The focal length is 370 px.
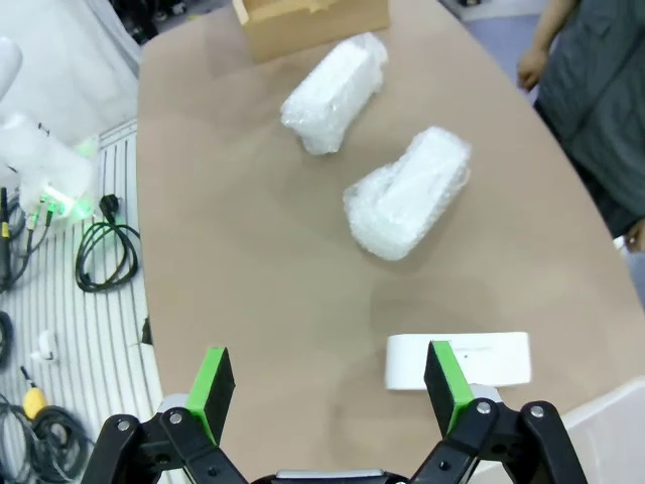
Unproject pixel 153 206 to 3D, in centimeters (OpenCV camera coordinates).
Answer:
(-24.2, -6.3, 48.4)

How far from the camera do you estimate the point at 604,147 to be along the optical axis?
0.461m

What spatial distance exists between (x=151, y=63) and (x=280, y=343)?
2.008 feet

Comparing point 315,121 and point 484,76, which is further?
point 484,76

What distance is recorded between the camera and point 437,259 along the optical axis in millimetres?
401

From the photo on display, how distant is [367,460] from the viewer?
334 millimetres

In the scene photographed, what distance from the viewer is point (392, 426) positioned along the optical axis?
0.344 metres

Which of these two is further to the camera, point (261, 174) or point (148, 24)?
point (148, 24)

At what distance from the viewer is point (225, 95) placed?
54.4 cm

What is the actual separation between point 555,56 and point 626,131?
0.201 m

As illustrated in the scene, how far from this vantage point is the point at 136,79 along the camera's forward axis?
1.663 meters

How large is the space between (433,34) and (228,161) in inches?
16.09

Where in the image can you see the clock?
(459,359)

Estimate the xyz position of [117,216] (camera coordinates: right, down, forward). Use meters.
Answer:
(-0.412, -0.068, 0.654)

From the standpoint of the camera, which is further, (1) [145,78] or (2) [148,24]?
(2) [148,24]

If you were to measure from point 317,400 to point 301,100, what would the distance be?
0.338 m

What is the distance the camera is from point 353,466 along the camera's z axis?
0.333 meters

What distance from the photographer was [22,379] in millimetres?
551
